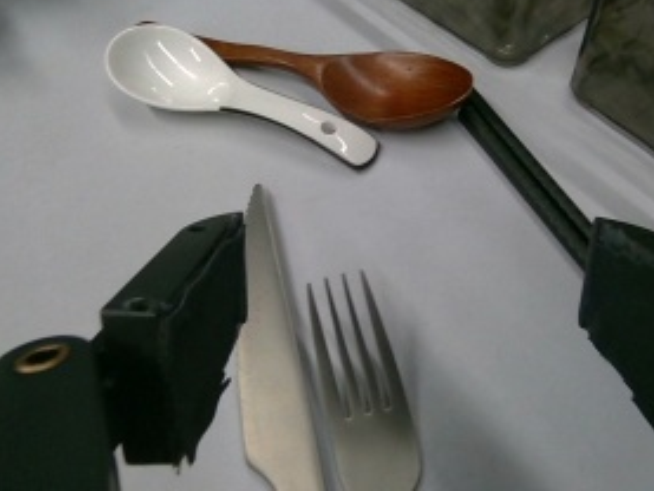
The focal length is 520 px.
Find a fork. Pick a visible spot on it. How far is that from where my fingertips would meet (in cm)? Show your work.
Where the fingertips would meet: pixel (404, 238), depth: about 11.2 cm
Fork: pixel (376, 447), depth: about 14.2 cm
Ahead = object depth - fingertip depth = 14.2 - 11.2 = 3.0 cm
Right of the fingertips: about -0.5 cm
Down from the fingertips: about 6.0 cm
Straight-line distance = sqrt(ahead^2 + right^2 + down^2) = sqrt(3.0^2 + (-0.5)^2 + 6.0^2) = 6.7 cm
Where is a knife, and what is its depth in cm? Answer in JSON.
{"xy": [277, 433], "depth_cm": 14.6}
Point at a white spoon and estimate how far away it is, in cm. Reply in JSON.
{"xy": [166, 71], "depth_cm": 23.2}
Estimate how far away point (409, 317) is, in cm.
16.3
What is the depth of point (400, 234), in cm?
18.1
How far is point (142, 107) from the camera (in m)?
0.240
